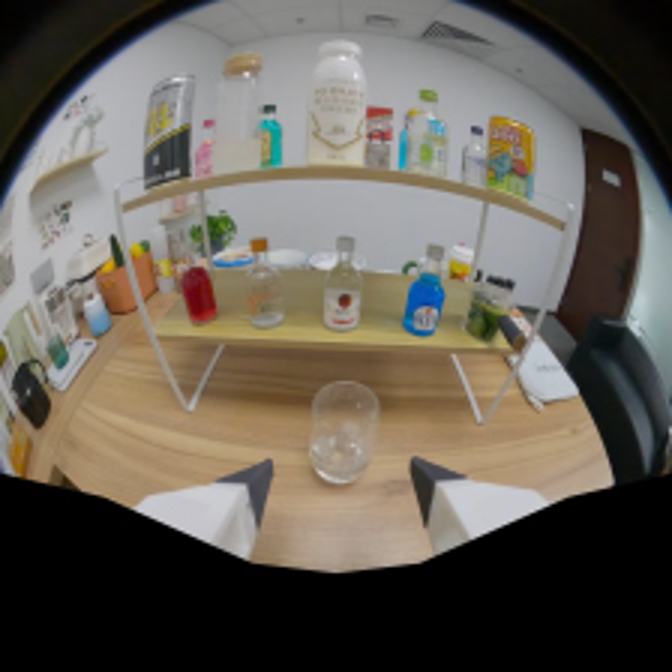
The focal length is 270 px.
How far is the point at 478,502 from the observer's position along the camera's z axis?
69 millimetres

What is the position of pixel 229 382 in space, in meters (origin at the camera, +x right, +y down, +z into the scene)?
(-0.187, 0.078, 0.430)

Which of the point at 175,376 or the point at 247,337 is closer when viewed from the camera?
the point at 247,337

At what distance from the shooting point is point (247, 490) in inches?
3.69

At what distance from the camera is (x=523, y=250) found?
1894 mm

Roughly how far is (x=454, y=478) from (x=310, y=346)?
8.02 inches

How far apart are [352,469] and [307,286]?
25.4 centimetres

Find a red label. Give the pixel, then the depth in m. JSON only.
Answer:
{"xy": [343, 289], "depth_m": 0.253}

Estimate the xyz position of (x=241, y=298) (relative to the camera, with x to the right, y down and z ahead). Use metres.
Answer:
(-0.131, -0.055, 0.345)

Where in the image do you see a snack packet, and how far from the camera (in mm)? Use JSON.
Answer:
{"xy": [511, 154], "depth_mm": 155}

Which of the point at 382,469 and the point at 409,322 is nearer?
the point at 409,322

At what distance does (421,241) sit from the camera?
6.384 ft

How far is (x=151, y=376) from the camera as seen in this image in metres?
0.421

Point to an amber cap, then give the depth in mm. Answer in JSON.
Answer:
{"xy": [259, 244], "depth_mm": 241}

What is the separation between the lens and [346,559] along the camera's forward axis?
0.211 metres

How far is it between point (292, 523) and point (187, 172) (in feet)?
1.330

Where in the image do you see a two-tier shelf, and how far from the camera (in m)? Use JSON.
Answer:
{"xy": [346, 334], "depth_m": 0.283}

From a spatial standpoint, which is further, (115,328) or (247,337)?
(115,328)

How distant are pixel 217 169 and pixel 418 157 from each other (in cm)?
18.1

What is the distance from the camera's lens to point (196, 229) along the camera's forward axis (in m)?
1.203

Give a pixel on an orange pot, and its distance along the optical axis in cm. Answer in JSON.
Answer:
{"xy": [121, 283], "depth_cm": 54.1}

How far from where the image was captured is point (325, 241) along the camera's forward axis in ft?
6.506

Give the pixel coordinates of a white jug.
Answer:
(337,103)
